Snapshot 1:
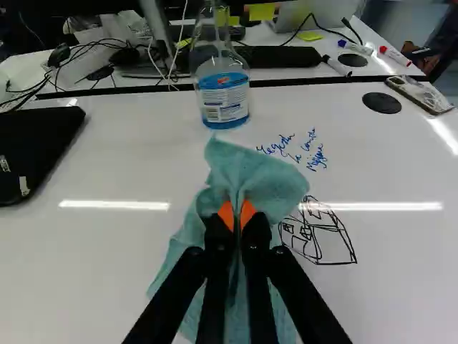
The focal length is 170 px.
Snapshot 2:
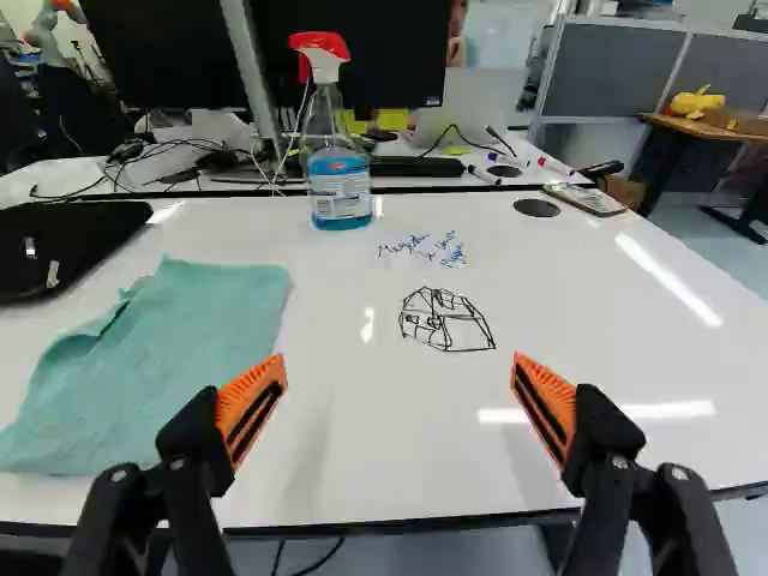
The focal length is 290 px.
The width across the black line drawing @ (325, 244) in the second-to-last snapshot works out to 10 centimeters.
